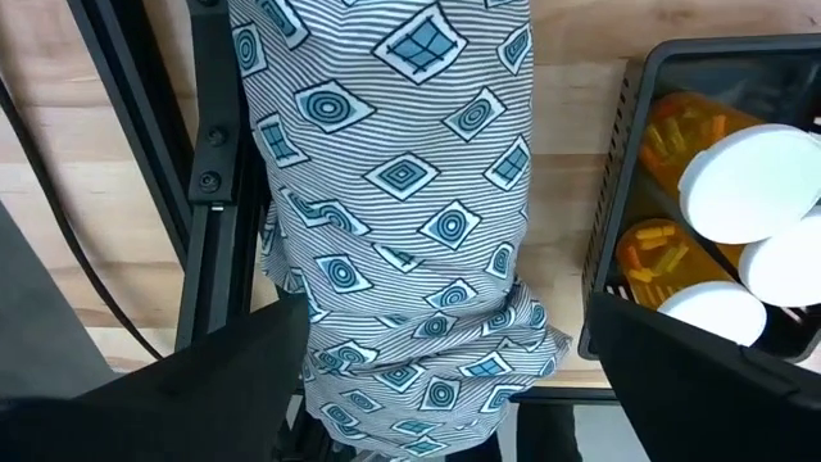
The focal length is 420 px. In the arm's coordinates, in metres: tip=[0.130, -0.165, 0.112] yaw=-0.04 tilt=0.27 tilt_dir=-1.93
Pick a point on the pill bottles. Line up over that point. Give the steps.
Pill bottles: pixel (743, 193)
Going straight down, the gripper lands at: (453, 230)
Error right in the picture ≈ 0.099 m
Error up in the picture ≈ 0.009 m
Picture right, in the arm's axes = (cos(yaw), sin(yaw)) = (cos(-0.04), sin(-0.04)) = (0.999, -0.040)
Picture up, in the arm's axes = (-sin(yaw), cos(yaw)) = (0.040, 0.999)
Move = error right · picture right + error up · picture up = 0.099 · (0.999, -0.040) + 0.009 · (0.040, 0.999) = (0.099, 0.005) m
Target = tip + move = (0.130, -0.165) + (0.099, 0.005) = (0.229, -0.160) m
Length of the move = √(0.099² + 0.005²) = 0.099 m
Lined up to begin with (within 0.02 m)? 0.099 ≥ 0.02, so no
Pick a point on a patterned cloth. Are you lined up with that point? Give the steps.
Patterned cloth: pixel (411, 193)
Going straight down, the gripper lands at: (453, 230)
Error right in the picture ≈ -0.015 m
Error up in the picture ≈ 0.015 m
Picture right, in the arm's axes = (cos(yaw), sin(yaw)) = (cos(-0.04), sin(-0.04)) = (0.999, -0.040)
Picture up, in the arm's axes = (-sin(yaw), cos(yaw)) = (0.040, 0.999)
Move = error right · picture right + error up · picture up = -0.015 · (0.999, -0.040) + 0.015 · (0.040, 0.999) = (-0.014, 0.016) m
Target = tip + move = (0.130, -0.165) + (-0.014, 0.016) = (0.116, -0.149) m
Length of the move = √((-0.014)² + 0.016²) = 0.021 m
Lined up (within 0.02 m)? 0.021 ≥ 0.02, so no
